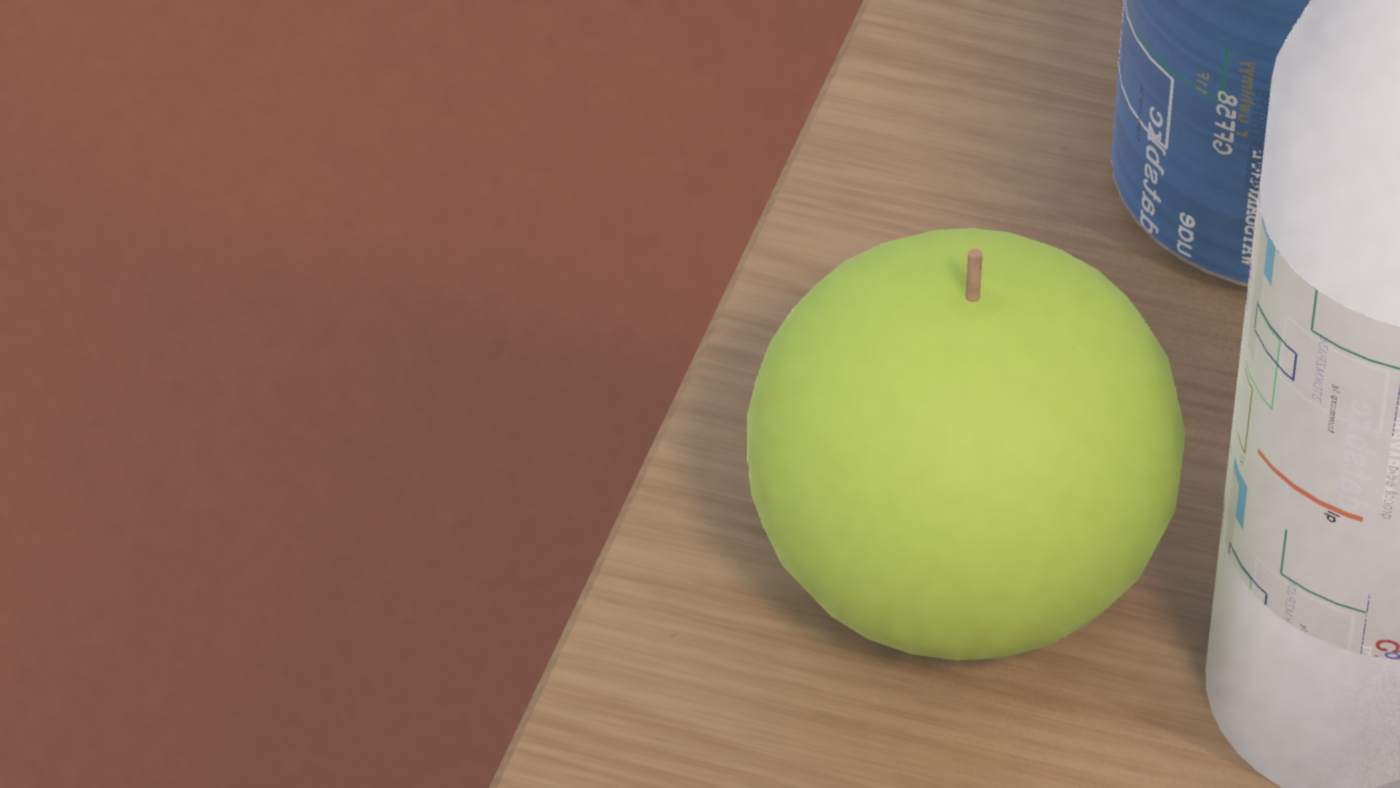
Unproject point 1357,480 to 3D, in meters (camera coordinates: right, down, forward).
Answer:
(0.106, 0.014, 0.753)

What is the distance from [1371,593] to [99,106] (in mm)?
1416

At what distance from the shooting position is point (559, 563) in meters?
1.92

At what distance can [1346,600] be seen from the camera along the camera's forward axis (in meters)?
0.77

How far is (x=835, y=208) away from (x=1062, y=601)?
143mm

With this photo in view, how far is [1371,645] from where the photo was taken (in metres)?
0.78

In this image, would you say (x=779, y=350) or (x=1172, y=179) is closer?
(x=779, y=350)

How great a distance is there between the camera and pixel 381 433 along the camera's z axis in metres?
1.97

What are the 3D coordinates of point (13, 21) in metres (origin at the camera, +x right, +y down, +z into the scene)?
(-0.318, -0.172, 2.165)

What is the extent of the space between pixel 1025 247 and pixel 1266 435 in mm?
67

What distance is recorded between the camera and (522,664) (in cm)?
188.0

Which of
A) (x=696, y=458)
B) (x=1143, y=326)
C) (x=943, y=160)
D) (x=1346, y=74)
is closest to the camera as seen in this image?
(x=1346, y=74)

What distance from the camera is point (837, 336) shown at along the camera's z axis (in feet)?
2.62

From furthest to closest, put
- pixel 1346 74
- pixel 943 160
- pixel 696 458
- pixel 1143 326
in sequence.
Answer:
pixel 943 160 → pixel 696 458 → pixel 1143 326 → pixel 1346 74

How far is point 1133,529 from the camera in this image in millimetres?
799

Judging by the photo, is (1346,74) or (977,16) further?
(977,16)

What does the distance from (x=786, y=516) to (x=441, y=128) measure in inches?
52.05

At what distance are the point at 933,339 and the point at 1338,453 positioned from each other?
77 mm

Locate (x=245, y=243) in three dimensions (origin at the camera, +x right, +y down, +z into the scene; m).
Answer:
(-0.200, -0.066, 2.057)

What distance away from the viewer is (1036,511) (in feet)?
2.58

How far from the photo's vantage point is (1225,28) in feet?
2.81

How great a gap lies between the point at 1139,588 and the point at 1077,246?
0.09m

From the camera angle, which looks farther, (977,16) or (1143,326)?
(977,16)
